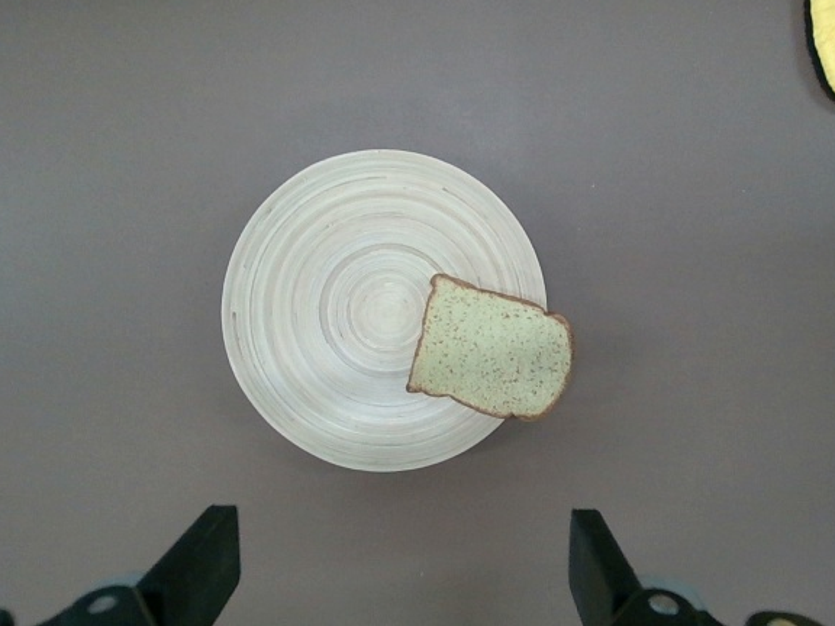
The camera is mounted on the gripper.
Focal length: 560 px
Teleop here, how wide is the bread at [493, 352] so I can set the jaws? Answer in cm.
13.8 centimeters
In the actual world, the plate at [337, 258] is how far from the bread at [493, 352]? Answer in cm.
17.2 centimeters
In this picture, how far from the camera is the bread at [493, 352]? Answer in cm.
50.7 centimeters
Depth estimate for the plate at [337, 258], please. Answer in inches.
21.0 inches
